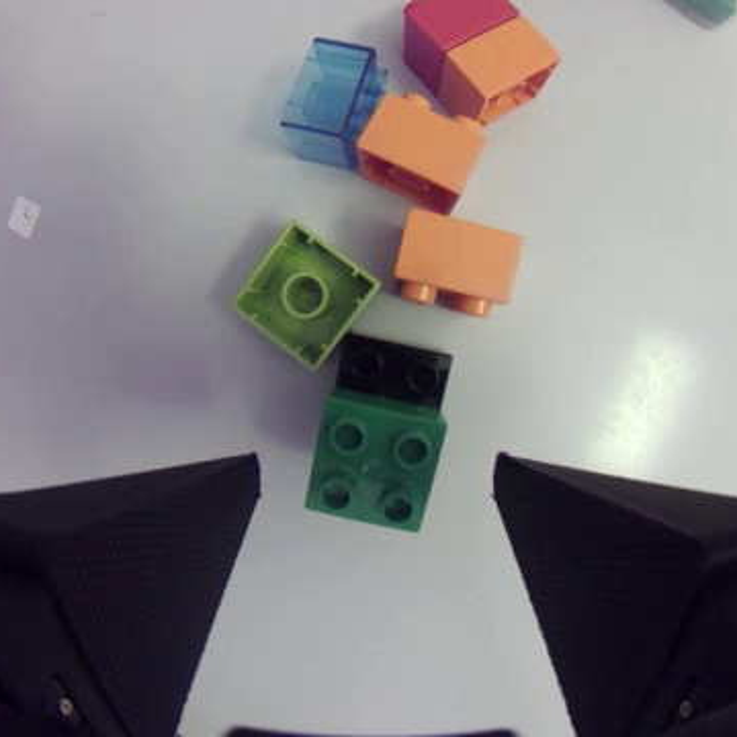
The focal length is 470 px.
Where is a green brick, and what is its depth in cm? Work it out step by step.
Location: (375, 467)
Endpoints: (317, 447), (435, 473)
Apparent size = √((435 − 317)² + (473 − 447)²) = 121 px
Actual size ≈ 3.1 cm
Distance = focal length × actual size / apparent size = 470 × 3.1 / 121 = 12.0 cm
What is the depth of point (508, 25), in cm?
11.3
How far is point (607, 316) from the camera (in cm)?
14.9
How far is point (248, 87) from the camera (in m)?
0.147
